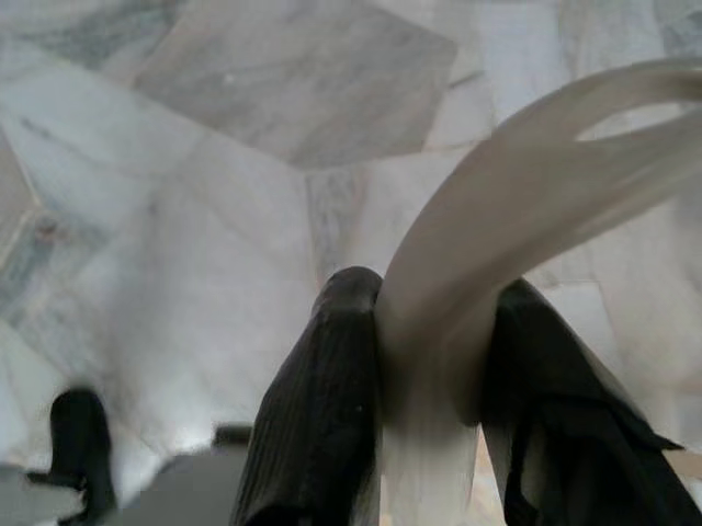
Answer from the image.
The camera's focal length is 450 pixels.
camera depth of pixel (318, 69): 70.4 centimetres.
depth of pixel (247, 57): 70.0 centimetres.
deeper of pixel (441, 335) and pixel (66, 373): Pixel (66, 373).
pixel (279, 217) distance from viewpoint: 66.3 centimetres.
